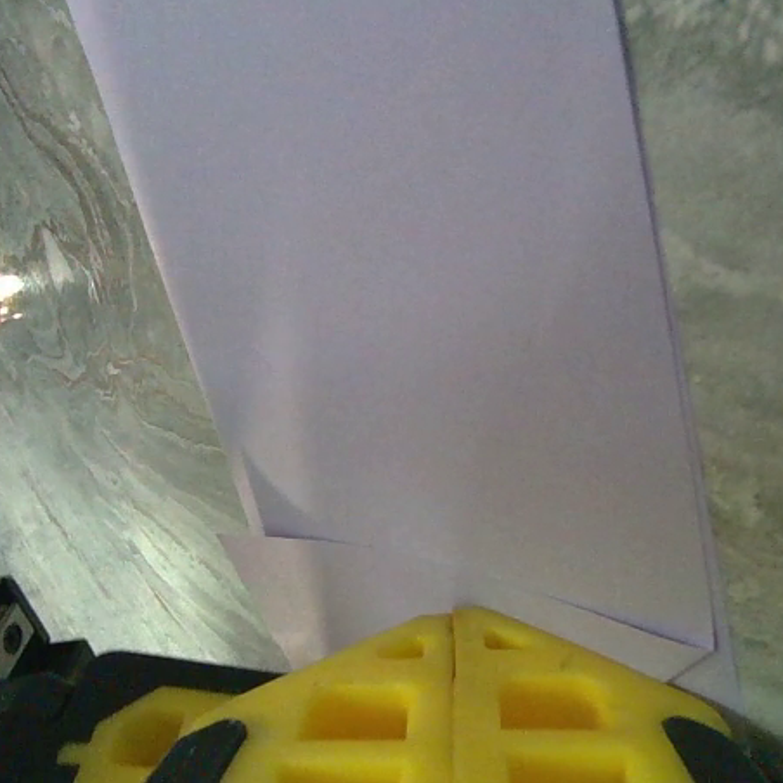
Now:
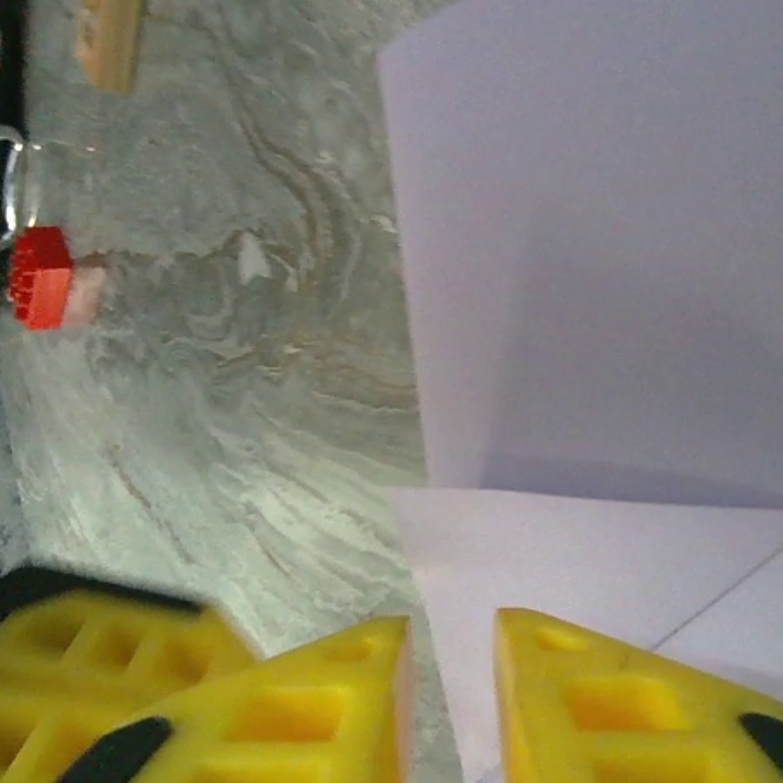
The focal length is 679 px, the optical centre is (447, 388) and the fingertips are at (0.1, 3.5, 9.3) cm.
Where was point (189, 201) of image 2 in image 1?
out of view
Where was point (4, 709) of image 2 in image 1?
out of view
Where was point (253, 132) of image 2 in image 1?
[12, 97]
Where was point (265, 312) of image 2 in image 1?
[83, 325]
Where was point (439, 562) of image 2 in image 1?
[291, 631]
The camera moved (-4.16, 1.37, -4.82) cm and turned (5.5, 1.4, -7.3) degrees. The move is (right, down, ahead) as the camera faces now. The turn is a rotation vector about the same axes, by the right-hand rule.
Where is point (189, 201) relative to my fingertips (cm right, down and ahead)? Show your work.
In image 1: out of view, so can't triangulate
Estimated depth: about 26.8 cm
Right of the camera = (x - centre x) * depth / focal length = (189 - 447) * 26.8 / 679 = -10.2 cm
Down from the camera = (y - centre y) * depth / focal length = (201 - 388) * 26.8 / 679 = -7.4 cm
From the fingertips = (right, down, depth) - fingertips = (-10.2, -7.4, 26.8) - (0.1, 3.5, 9.3) = (-10.3, -10.9, 17.5) cm
Between the fingers? no
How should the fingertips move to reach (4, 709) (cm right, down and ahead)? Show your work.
In image 1: out of view, so can't triangulate
Estimated depth: about 10.9 cm
Right of the camera = (x - centre x) * depth / focal length = (4 - 447) * 10.9 / 679 = -7.1 cm
Down from the camera = (y - centre y) * depth / focal length = (709 - 388) * 10.9 / 679 = 5.2 cm
From the fingertips = (right, down, depth) - fingertips = (-7.1, 5.2, 10.9) - (0.1, 3.5, 9.3) = (-7.2, 1.7, 1.6) cm
Between the fingers? no
